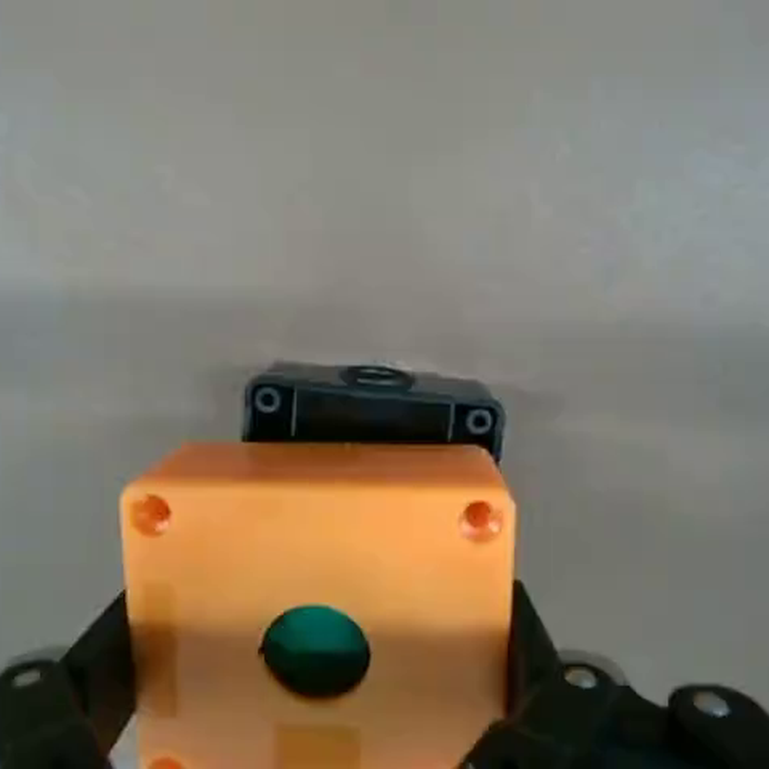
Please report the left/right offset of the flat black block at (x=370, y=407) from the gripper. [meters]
right by 0.010 meters

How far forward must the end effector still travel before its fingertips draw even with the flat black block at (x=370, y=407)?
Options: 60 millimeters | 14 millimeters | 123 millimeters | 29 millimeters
14 millimeters

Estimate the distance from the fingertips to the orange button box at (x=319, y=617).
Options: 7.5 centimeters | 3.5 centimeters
3.5 centimeters

